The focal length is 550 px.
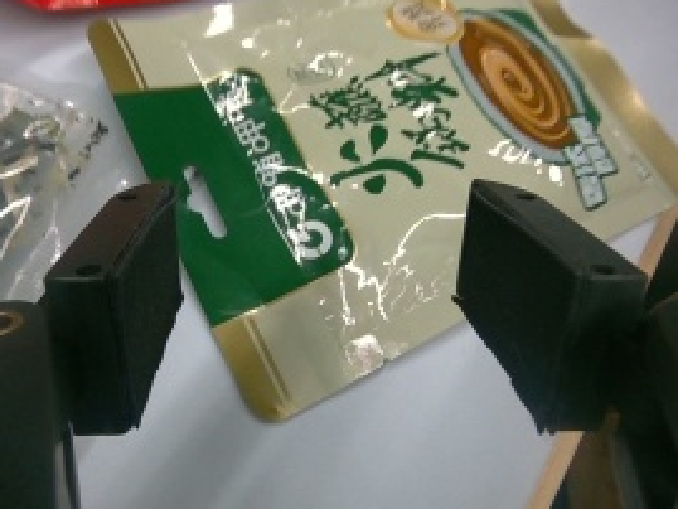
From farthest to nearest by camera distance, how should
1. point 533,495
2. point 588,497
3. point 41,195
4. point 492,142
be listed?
1. point 588,497
2. point 492,142
3. point 533,495
4. point 41,195

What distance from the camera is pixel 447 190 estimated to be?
0.18 metres

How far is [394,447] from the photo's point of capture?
15.2cm

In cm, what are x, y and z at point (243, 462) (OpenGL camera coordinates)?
(-2.5, -5.3, -13.8)

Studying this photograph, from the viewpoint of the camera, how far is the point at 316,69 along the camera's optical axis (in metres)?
0.19

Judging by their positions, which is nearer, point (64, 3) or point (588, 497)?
point (64, 3)

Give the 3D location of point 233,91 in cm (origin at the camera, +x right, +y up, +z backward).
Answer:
(-3.5, 5.3, -17.4)

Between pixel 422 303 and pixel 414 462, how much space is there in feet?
0.15

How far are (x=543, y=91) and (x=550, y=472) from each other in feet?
0.42

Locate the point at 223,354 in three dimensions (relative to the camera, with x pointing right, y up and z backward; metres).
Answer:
(-0.032, -0.027, -0.146)

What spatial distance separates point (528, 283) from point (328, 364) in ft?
0.26

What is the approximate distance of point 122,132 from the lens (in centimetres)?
16.0

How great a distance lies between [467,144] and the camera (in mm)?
185

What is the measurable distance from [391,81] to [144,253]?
13.1cm

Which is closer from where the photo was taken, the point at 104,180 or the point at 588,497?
the point at 104,180

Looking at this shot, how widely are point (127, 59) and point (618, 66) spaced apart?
18.7 cm

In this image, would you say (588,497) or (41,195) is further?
(588,497)

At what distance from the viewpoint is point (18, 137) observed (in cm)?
13.9

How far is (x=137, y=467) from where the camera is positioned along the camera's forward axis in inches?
5.12

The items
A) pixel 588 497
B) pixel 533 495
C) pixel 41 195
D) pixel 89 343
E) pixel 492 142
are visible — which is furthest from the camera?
pixel 588 497

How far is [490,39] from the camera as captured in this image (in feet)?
0.68

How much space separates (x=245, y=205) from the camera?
0.16m

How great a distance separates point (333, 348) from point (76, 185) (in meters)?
0.09
